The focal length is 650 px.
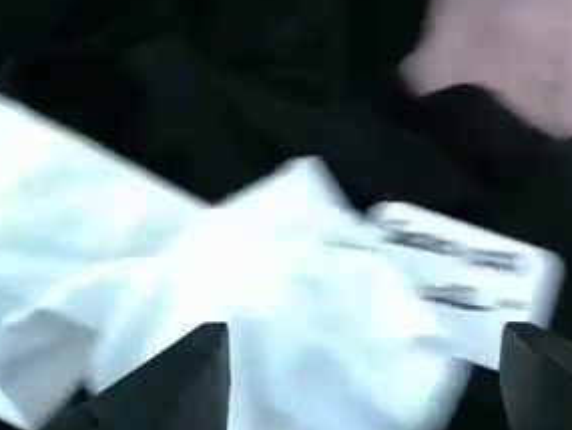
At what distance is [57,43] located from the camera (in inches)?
8.21

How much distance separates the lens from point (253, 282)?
152 mm

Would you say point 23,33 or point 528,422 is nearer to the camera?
point 528,422

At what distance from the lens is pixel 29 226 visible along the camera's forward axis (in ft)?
0.548

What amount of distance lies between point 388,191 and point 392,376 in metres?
0.057

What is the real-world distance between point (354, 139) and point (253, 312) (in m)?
0.064

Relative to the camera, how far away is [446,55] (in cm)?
28.9

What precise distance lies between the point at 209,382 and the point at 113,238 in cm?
8.5

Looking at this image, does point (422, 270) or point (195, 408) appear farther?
point (422, 270)

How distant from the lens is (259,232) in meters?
0.161

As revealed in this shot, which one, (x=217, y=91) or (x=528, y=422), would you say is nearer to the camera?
(x=528, y=422)

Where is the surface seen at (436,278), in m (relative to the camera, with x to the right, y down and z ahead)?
(0.040, 0.017, 0.172)

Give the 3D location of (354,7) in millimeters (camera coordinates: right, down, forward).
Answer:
(27, -81, 259)

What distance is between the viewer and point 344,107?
196 millimetres

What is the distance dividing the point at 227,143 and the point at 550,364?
0.115 meters

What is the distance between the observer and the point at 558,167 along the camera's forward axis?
0.199 meters

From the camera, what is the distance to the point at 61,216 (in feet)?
0.550

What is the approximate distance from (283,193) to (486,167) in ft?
0.242

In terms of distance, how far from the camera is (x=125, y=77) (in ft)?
0.622

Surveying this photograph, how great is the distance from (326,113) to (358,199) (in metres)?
0.027

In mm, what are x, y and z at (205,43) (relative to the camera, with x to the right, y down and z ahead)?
(-25, -53, 206)
